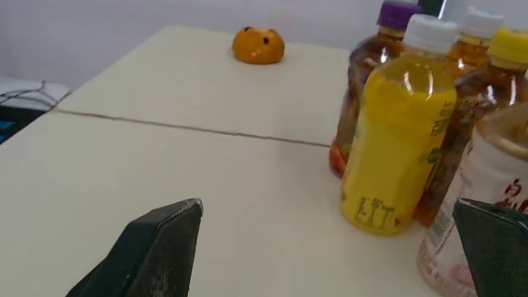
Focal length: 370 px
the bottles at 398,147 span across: 0.058 meters.
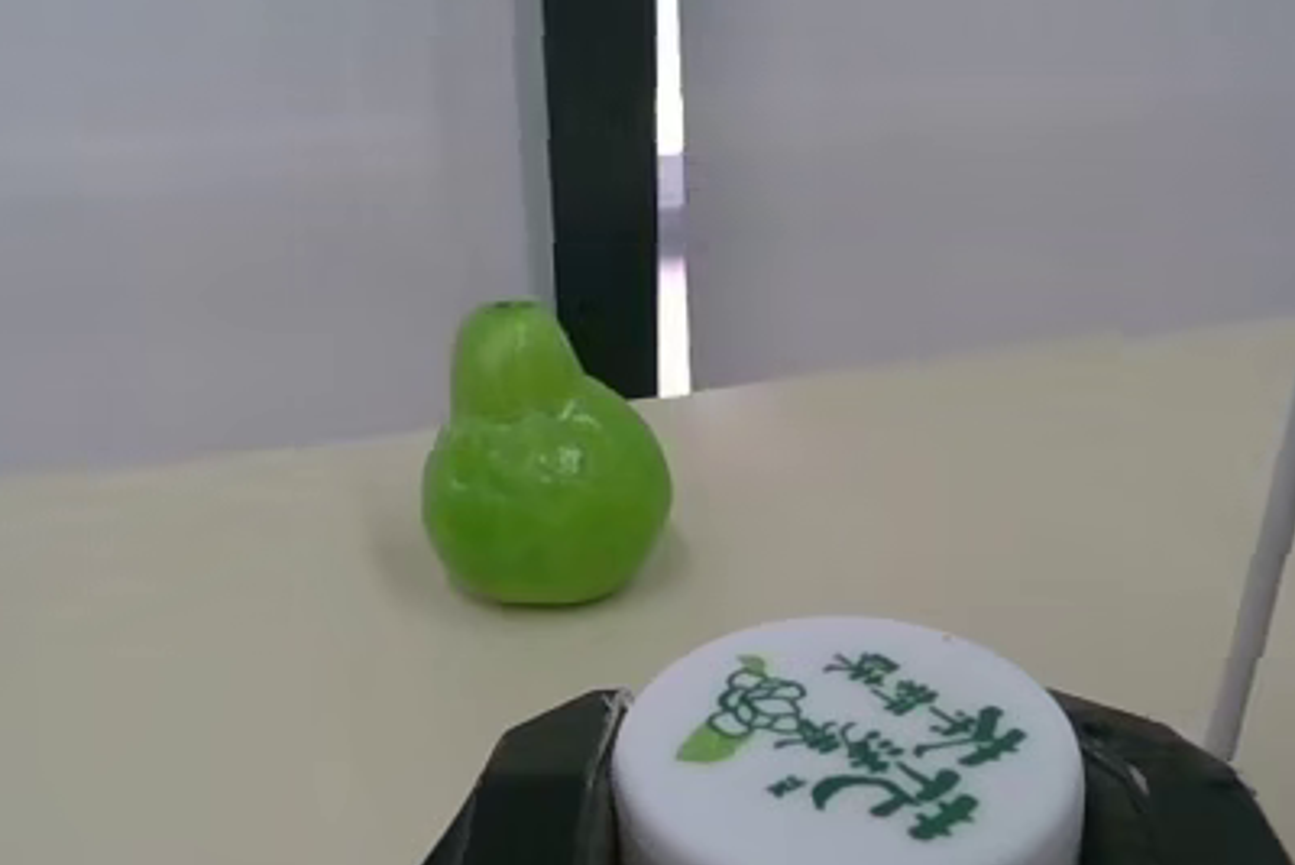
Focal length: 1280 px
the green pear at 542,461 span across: 0.070 meters.
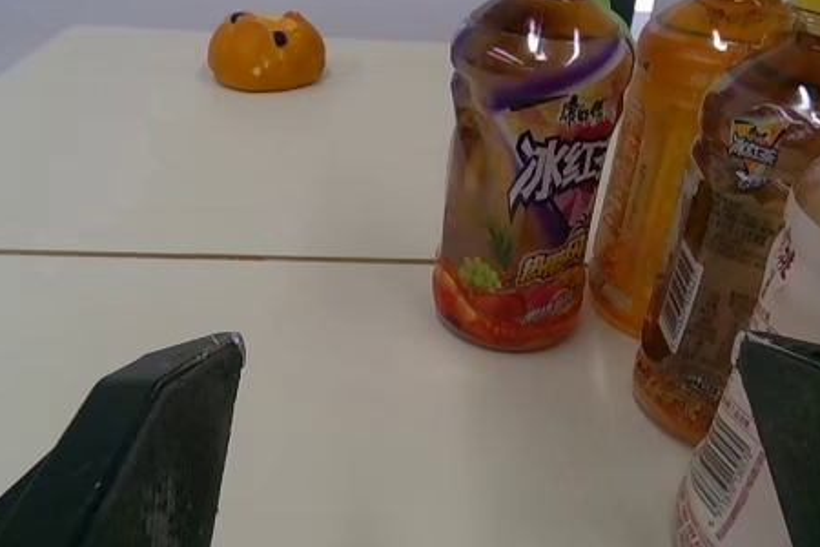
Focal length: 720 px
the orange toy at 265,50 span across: 0.057 meters.
